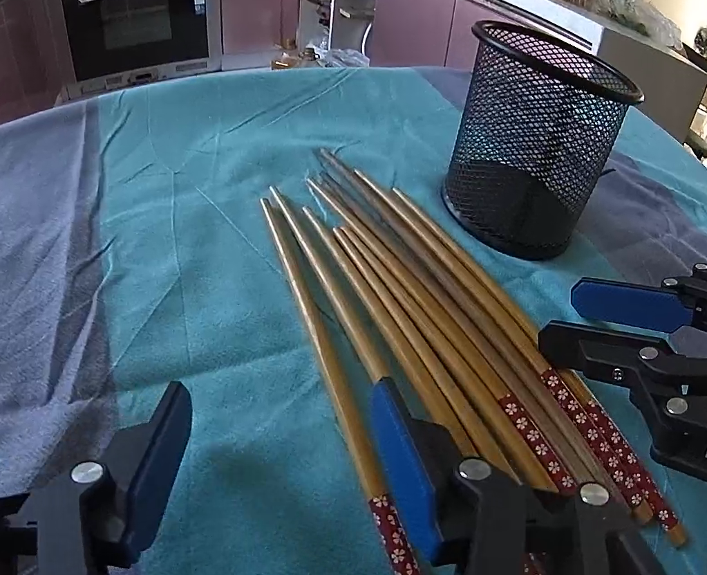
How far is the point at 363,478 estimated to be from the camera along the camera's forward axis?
0.404ft

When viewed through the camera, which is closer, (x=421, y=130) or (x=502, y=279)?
(x=502, y=279)

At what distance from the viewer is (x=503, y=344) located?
163mm

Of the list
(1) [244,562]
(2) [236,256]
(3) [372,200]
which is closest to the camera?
(1) [244,562]

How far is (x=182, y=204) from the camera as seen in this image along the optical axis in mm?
194

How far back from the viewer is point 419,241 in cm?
19.8

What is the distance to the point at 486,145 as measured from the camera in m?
0.187

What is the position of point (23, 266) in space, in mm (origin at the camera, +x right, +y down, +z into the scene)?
(-150, -9, 152)

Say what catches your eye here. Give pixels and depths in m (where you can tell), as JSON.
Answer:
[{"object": "oven", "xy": [139, 14], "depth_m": 1.636}, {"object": "black mesh cup", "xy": [537, 145]}]

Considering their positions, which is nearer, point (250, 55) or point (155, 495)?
point (155, 495)

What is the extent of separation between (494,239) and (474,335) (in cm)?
6.4

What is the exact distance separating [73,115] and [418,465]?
0.949 ft

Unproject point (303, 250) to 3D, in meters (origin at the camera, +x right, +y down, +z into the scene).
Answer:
(-0.022, -0.016, 0.185)

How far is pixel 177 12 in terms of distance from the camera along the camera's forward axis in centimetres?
172.4

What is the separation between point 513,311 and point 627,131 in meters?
0.356

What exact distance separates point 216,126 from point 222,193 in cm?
6.9

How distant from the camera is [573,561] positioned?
2.24 inches

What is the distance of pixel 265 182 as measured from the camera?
0.215 m
